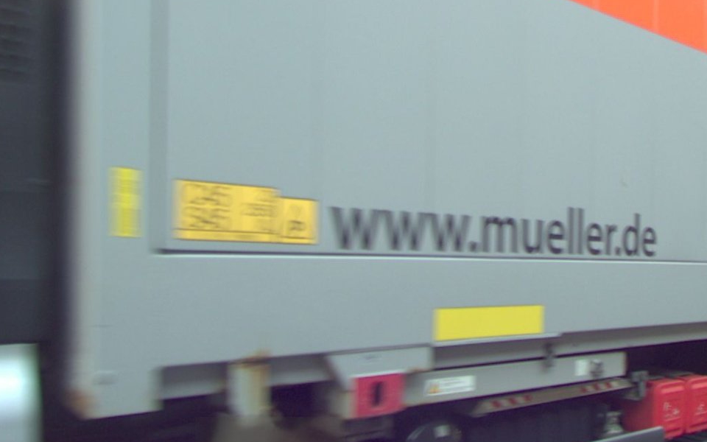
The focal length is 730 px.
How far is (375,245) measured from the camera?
6.93 feet

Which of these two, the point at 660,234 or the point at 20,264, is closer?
the point at 20,264

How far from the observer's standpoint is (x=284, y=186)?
1.91 m

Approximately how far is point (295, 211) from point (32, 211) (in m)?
0.64

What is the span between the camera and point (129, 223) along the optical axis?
1.70 metres

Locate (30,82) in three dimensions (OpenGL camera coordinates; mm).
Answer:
(-705, 288, -1727)

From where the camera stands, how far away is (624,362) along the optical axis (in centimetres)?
419

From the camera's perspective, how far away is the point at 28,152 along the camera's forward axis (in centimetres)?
186

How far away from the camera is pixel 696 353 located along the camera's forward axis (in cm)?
408

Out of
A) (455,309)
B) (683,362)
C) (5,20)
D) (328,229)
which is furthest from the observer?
(683,362)

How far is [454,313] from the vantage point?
2.31 metres

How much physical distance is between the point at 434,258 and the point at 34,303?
1.12 metres

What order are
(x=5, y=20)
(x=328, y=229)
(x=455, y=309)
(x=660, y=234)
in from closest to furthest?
(x=5, y=20), (x=328, y=229), (x=455, y=309), (x=660, y=234)

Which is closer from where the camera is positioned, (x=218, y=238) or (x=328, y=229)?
(x=218, y=238)

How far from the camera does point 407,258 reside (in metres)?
2.19

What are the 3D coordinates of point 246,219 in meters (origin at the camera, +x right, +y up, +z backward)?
(-0.25, 0.00, -1.81)

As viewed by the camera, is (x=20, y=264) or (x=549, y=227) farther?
(x=549, y=227)

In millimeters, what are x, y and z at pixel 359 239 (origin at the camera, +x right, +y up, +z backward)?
(19, -51, -2053)

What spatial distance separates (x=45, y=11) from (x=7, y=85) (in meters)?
0.18

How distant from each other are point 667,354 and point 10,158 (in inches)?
156

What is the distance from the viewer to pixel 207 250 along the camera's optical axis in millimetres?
1845

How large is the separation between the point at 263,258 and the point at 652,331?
6.24 ft

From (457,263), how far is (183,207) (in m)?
0.88
